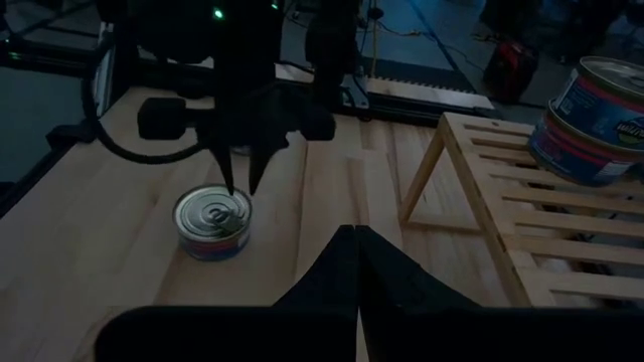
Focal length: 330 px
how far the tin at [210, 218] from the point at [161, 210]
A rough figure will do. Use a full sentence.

The direct distance between the tin at [210, 218] and the point at [161, 210] works out to 4 in.

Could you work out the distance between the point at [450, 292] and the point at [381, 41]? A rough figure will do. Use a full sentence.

The Euclidean distance from the point at [450, 292] to the point at [381, 41] measures 135 in.

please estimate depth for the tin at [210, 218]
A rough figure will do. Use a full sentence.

The tin at [210, 218] lies at roughly 14 in from the camera.

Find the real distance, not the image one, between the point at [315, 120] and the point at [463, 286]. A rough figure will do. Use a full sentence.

The segment joining the point at [315, 120] and the point at [463, 286] has a length of 10 in.

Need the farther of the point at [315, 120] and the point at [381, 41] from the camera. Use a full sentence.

Of the point at [315, 120] and the point at [381, 41], the more distant from the viewpoint is the point at [381, 41].

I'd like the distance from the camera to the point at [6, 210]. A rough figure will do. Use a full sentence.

The depth of the point at [6, 210] is 14 in.

